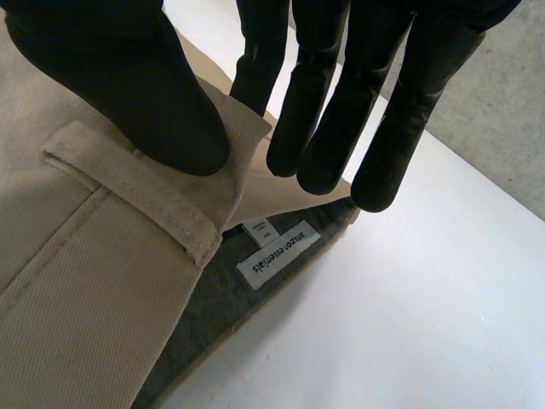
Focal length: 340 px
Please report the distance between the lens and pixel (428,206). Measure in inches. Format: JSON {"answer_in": 14.2}
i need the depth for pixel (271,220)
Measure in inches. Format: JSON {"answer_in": 8.7}
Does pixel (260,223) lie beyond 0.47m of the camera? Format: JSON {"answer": false}
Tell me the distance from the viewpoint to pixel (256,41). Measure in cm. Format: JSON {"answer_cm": 14.0}
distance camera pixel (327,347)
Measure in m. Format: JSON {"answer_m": 0.180}
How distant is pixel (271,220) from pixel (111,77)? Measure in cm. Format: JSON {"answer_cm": 16.6}
